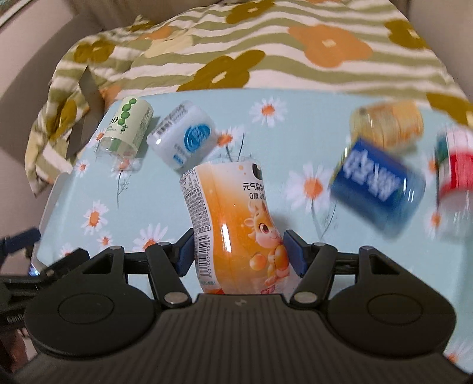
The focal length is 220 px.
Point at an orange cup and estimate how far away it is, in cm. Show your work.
Pixel: (236, 224)
Opposite edges: (194, 236), (273, 222)
Span in the image = sqrt((273 - 194)^2 + (236 - 222)^2) = 80 px
Physical span ≈ 4.6 cm
Distance = focal length * physical span / span in the image = 220 * 4.6 / 80 = 12.6 cm
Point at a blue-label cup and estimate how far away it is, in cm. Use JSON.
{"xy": [377, 189], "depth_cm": 16.3}
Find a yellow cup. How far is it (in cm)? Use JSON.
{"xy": [386, 124], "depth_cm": 18.5}
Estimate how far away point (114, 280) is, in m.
0.058
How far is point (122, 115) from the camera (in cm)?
28.5
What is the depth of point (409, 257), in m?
0.174
